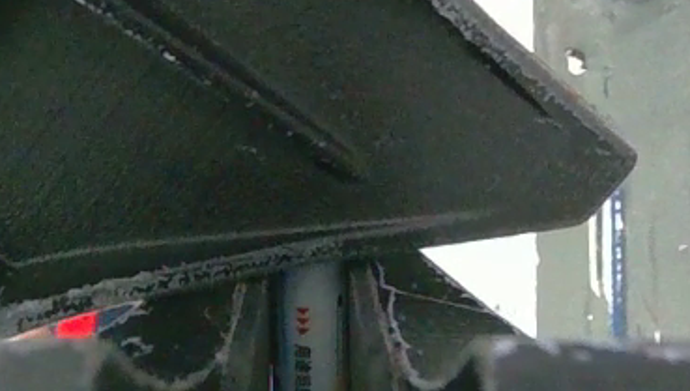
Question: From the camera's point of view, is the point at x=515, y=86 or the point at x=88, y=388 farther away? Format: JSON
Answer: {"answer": "point at x=515, y=86"}

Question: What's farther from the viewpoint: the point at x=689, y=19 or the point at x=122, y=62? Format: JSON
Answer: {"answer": "point at x=689, y=19"}

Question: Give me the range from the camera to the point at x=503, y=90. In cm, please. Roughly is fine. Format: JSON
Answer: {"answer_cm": 10}

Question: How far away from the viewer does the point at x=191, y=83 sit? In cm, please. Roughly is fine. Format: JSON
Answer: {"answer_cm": 9}

